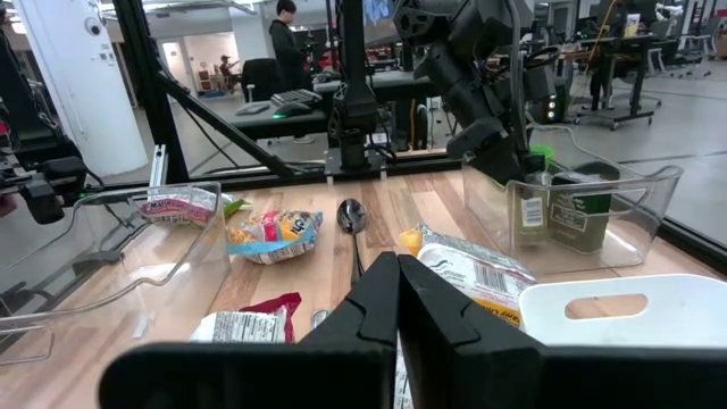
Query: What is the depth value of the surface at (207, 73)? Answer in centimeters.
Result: 434.3 cm
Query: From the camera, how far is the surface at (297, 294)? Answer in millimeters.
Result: 323 mm
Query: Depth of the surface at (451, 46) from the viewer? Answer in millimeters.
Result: 427 mm
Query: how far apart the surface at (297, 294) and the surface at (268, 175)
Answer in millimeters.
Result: 500 mm
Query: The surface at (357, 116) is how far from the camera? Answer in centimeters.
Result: 68.4 cm
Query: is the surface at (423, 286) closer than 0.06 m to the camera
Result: nope
